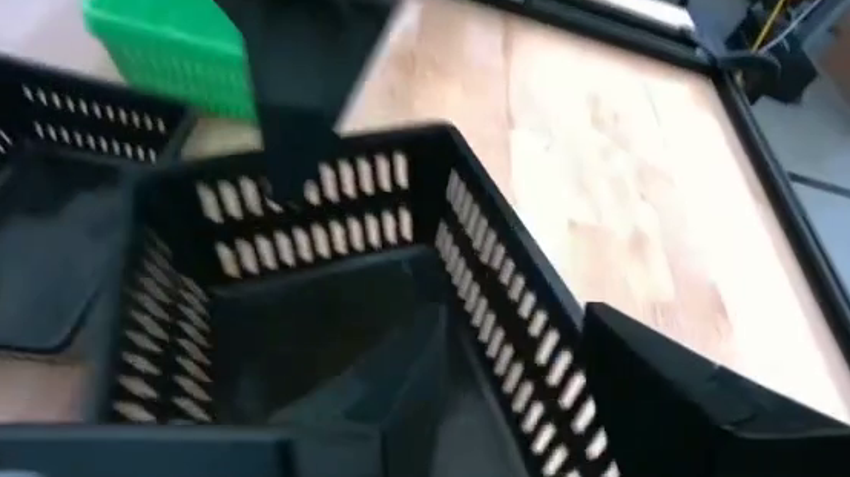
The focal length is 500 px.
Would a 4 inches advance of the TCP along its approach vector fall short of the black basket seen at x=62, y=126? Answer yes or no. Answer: Yes
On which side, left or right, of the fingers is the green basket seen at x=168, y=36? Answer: Left
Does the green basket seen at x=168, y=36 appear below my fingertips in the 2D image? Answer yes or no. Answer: No
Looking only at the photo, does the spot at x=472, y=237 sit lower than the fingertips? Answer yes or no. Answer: No
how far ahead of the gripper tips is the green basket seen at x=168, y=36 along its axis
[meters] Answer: 0.225 meters
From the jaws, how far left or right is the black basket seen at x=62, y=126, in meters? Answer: Left by 0.249 meters
